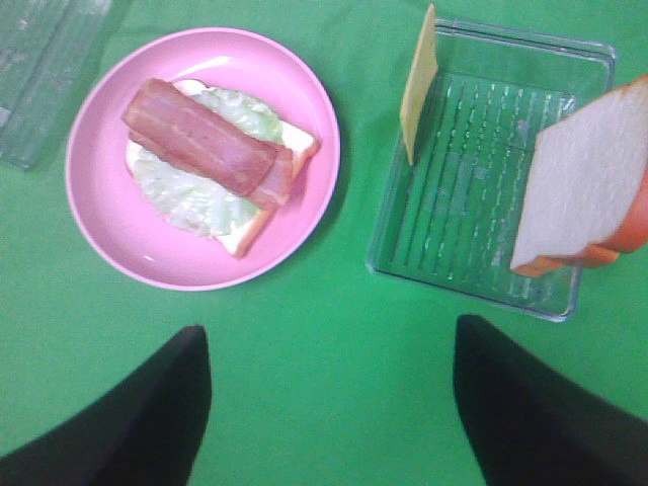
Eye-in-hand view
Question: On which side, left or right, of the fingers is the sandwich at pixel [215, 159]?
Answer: left

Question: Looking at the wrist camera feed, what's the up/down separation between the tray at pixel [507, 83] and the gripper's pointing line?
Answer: up 0.032 m

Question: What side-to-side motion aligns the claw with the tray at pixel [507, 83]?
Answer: right 0.153 m

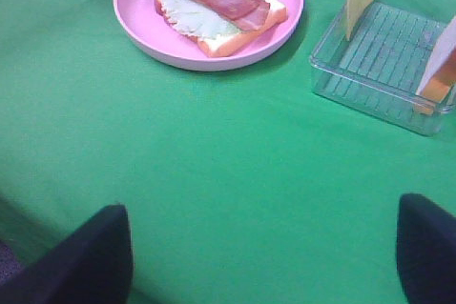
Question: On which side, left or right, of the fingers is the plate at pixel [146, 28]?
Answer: left

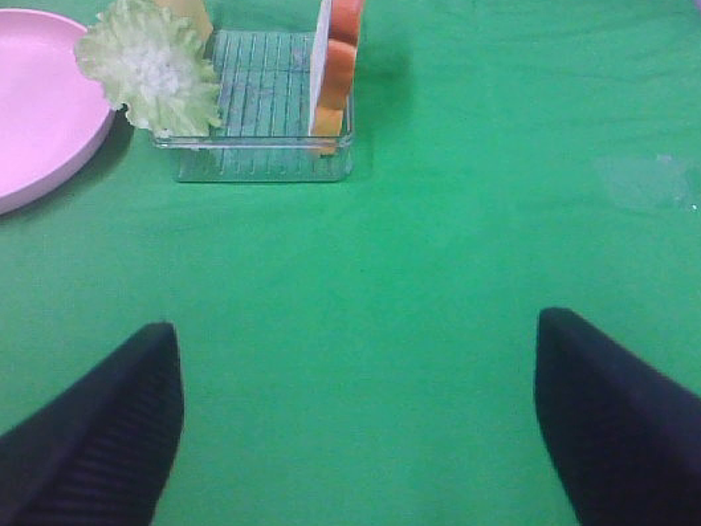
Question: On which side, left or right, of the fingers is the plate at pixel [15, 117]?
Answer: left

